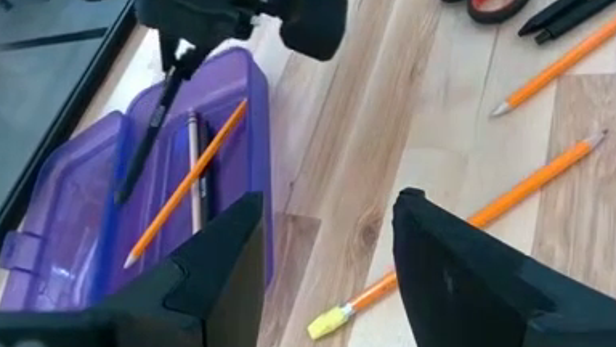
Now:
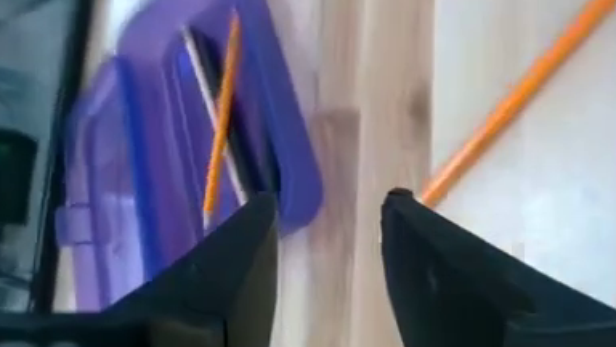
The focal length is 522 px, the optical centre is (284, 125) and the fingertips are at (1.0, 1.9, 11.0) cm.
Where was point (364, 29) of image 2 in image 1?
[343, 158]
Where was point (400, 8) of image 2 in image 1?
[375, 151]
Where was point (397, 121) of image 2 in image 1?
[349, 237]
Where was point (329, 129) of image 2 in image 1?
[291, 228]
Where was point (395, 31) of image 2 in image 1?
[367, 167]
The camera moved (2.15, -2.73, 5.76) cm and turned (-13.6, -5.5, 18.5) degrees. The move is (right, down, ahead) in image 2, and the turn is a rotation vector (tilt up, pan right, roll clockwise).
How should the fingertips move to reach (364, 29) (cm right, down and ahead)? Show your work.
In image 1: (343, 158)
Lens distortion: small
Without the rotation = (343, 158) rotated by (13.6, 5.5, -18.5) degrees = (383, 5)
Parallax in y = 5 − 29 = -24 px
Pixels from centre = 5 − 125 = -120 px
Depth = (focal length × move down − pixels from centre × move ahead) / parallax = (522 × (-2.73) − (-120) × 5.76) / (-24) = (-1425.06 − (-691.2)) / (-24) = -733.86 / (-24) = 30.6 cm
Right of the camera = (x − centre x) × depth / focal length = (364 − 284) × 30.6 / 522 = 4.7 cm
Down from the camera = (y − centre y) × depth / focal length = (29 − 125) × 30.6 / 522 = -5.6 cm
From the fingertips = (right, down, depth) − fingertips = (4.7, -5.6, 30.6) − (1.0, 1.9, 11.0) = (3.7, -7.5, 19.6) cm
Between the fingers? no
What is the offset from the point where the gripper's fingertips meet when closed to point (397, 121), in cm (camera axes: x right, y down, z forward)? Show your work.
In image 1: (349, 237)
Lens distortion: small
Without the rotation = (349, 237) rotated by (13.6, 5.5, -18.5) degrees = (411, 80)
Parallax in y = 80 − 121 = -41 px
Pixels from centre = 80 − 125 = -45 px
Depth = (focal length × move down − pixels from centre × move ahead) / parallax = (522 × (-2.73) − (-45) × 5.76) / (-41) = (-1425.06 − (-259.2)) / (-41) = -1165.86 / (-41) = 28.4 cm
Right of the camera = (x − centre x) × depth / focal length = (397 − 284) × 28.4 / 522 = 6.1 cm
Down from the camera = (y − centre y) × depth / focal length = (121 − 125) × 28.4 / 522 = -0.2 cm
From the fingertips = (right, down, depth) − fingertips = (6.1, -0.2, 28.4) − (1.0, 1.9, 11.0) = (5.1, -2.1, 17.4) cm
Between the fingers? no
